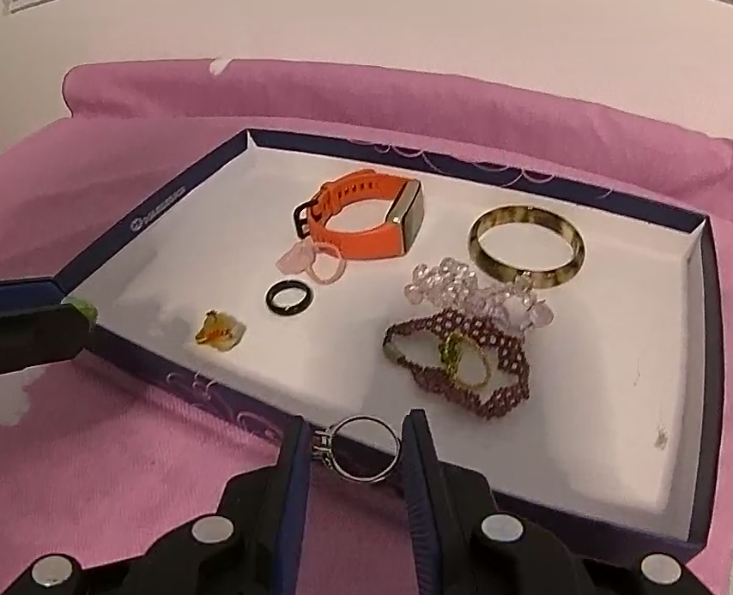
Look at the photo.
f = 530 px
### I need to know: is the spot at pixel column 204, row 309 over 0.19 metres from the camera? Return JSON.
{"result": true}

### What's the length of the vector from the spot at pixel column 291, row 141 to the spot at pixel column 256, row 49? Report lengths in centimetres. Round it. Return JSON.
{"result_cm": 16}

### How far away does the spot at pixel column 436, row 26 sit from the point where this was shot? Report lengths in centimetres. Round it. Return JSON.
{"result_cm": 34}

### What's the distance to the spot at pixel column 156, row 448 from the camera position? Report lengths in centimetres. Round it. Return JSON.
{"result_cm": 20}

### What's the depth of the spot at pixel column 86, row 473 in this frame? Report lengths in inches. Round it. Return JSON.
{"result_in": 7}

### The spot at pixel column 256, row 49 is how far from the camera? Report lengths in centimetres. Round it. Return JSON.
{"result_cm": 43}

